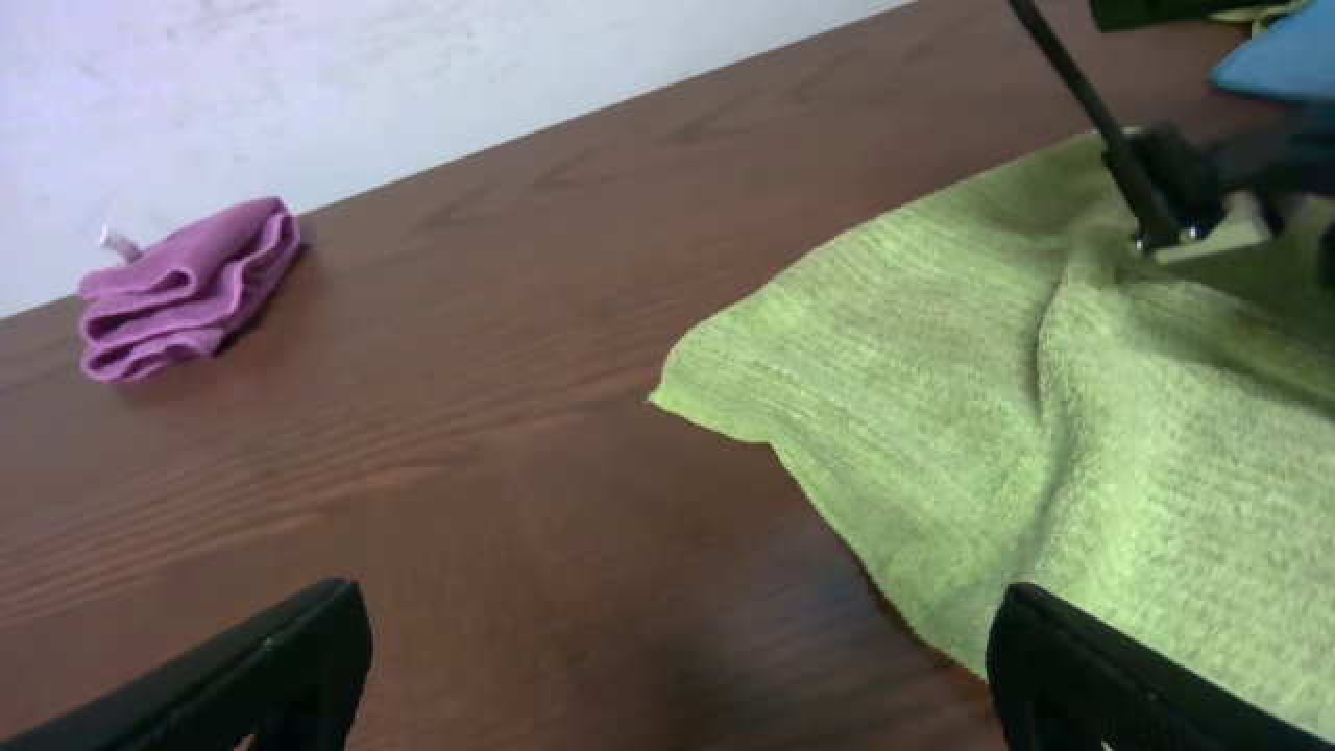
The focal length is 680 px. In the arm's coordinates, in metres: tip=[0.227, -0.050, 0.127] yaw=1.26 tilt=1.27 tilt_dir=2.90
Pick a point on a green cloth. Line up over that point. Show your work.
Green cloth: at (1039, 416)
Going straight down, the gripper lands: below the image
Gap right in the image ≈ 0.121 m
Gap up in the image ≈ 0.138 m
Image right, in the arm's axes = (cos(yaw), sin(yaw)) = (cos(1.26), sin(1.26)) = (0.306, 0.952)
Image up, in the arm's axes = (-sin(yaw), cos(yaw)) = (-0.952, 0.306)
Move = gap right · image right + gap up · image up = 0.121 · (0.306, 0.952) + 0.138 · (-0.952, 0.306) = (-0.094, 0.157) m
Target = tip + move = (0.227, -0.050) + (-0.094, 0.157) = (0.133, 0.107) m
Distance to move = √((-0.094)² + 0.157²) = 0.183 m
Lined up to begin with (within 0.02 m)? 0.183 ≥ 0.02, so no
